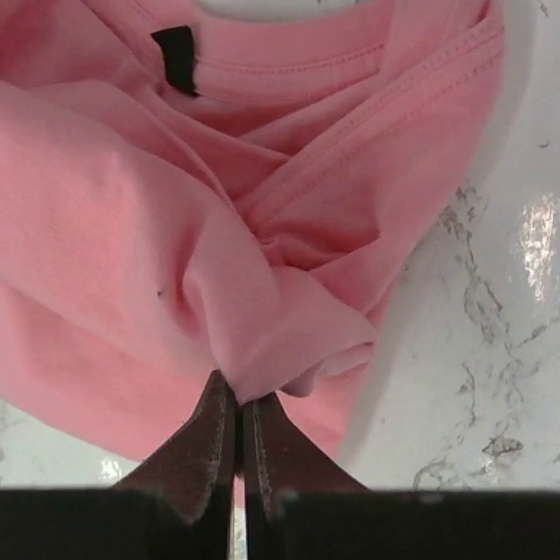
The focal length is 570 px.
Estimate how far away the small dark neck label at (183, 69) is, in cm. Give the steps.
Physical span ~ 2.2 cm
Edge pixels: (170, 28), (192, 95)
Span in pixels = sqrt((192 - 170)**2 + (95 - 28)**2) = 71 px
Distance from the camera = focal length * physical span / span in pixels = 570 * 2.2 / 71 = 17.7 cm
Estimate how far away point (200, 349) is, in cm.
14.6
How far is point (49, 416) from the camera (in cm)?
22.1
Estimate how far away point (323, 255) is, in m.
0.18
